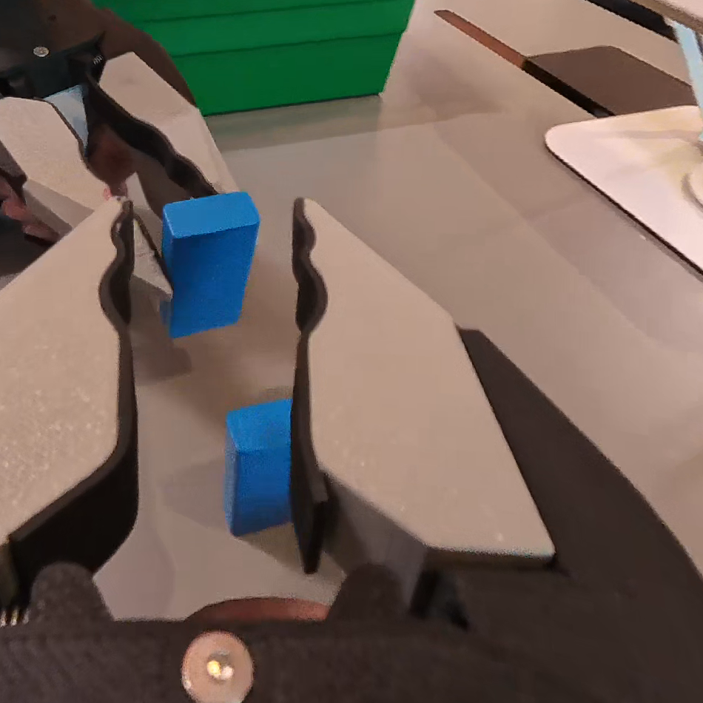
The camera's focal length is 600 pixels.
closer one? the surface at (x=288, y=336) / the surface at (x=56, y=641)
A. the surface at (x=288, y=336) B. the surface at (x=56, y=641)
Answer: B
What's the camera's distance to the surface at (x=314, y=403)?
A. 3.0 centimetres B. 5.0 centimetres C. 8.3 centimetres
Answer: C
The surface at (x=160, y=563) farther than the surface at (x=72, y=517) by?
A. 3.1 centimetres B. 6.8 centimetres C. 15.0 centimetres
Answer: C
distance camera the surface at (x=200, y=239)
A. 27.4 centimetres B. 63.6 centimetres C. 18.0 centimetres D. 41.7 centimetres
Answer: C
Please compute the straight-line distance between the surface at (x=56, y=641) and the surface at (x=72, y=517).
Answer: 1.6 centimetres.
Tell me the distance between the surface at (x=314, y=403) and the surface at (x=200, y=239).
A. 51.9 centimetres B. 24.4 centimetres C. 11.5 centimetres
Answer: C
